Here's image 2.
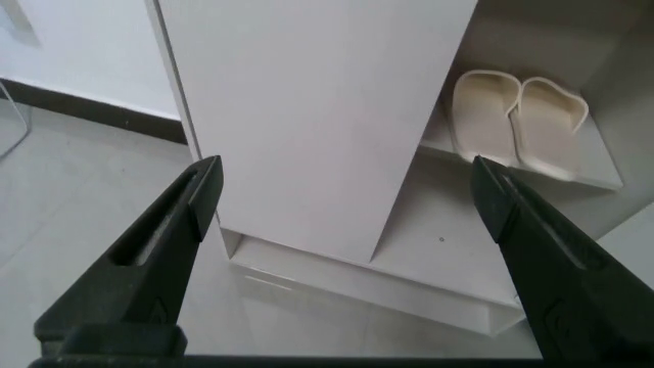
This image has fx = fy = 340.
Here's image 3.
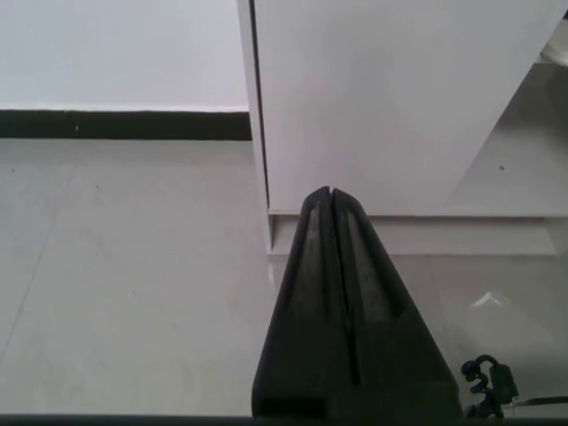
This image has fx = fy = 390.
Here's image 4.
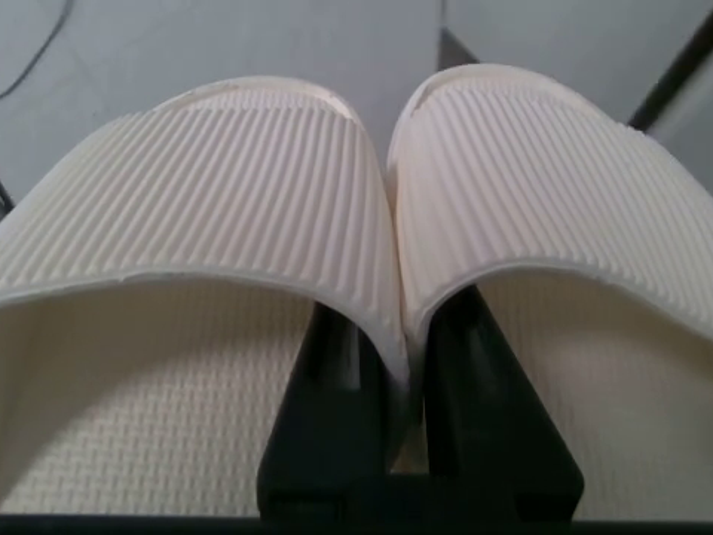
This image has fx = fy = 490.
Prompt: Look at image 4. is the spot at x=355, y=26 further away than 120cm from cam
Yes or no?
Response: No.

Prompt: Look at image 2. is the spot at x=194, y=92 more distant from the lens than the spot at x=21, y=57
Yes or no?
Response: No.

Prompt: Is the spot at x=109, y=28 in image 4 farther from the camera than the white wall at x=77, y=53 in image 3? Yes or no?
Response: Yes.

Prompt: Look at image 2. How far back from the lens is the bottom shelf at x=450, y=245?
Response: 55.5cm.

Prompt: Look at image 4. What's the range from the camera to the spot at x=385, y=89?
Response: 72.1cm.

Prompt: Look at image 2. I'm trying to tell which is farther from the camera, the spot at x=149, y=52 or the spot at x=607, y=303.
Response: The spot at x=149, y=52.

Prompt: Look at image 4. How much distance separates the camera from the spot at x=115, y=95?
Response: 78.2cm.

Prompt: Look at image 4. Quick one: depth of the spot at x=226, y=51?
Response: 77.5cm.

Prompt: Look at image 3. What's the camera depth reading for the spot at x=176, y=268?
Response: 67.8cm.

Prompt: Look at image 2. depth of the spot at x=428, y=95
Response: 29.4cm.

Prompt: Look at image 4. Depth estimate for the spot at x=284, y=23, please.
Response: 77.8cm.

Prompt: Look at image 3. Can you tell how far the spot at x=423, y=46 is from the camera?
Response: 34.8cm.

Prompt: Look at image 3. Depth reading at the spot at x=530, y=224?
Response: 69.6cm.

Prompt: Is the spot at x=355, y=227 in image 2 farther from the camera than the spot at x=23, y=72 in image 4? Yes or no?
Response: No.

